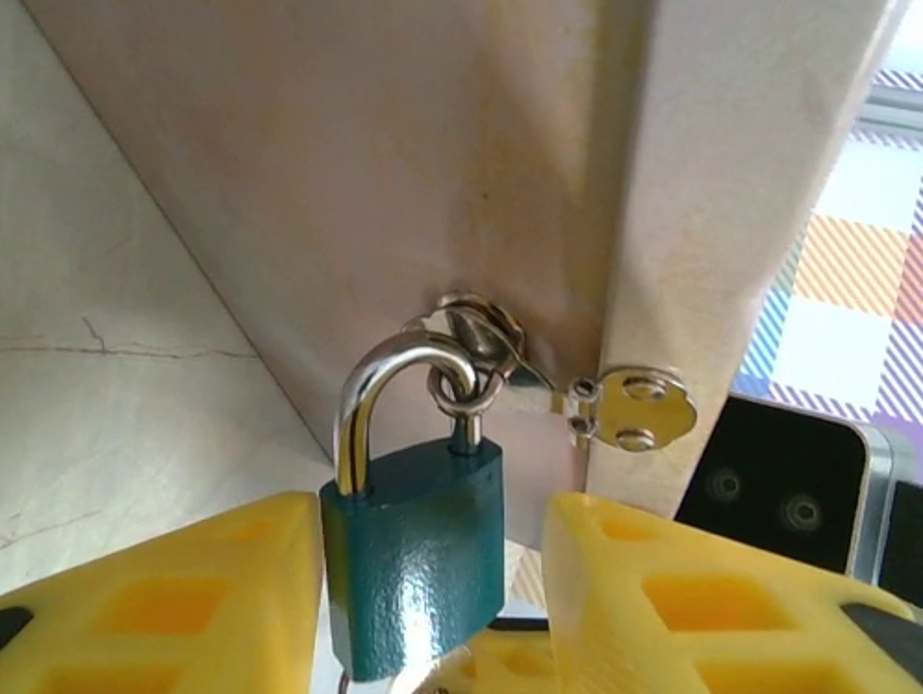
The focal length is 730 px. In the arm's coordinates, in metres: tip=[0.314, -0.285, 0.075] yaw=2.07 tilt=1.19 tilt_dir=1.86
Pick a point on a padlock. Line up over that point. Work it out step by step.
Padlock: pixel (410, 516)
Going straight down, the gripper lands at: (433, 530)
Offset right in the image ≈ -0.003 m
Offset up in the image ≈ 0.006 m
Image right, in the arm's axes = (cos(yaw), sin(yaw)) = (cos(2.07), sin(2.07)) = (-0.479, 0.878)
Image up, in the arm's axes = (-sin(yaw), cos(yaw)) = (-0.878, -0.479)
Move = offset right * image right + offset up * image up = -0.003 * (-0.479, 0.878) + 0.006 * (-0.878, -0.479) = (-0.004, -0.006) m
New position = tip + move = (0.314, -0.285) + (-0.004, -0.006) = (0.310, -0.291) m
Distance to move = sqrt((-0.004)^2 + (-0.006)^2) = 0.007 m
Already lined up (within 0.02 m)? 0.007 < 0.02, so yes
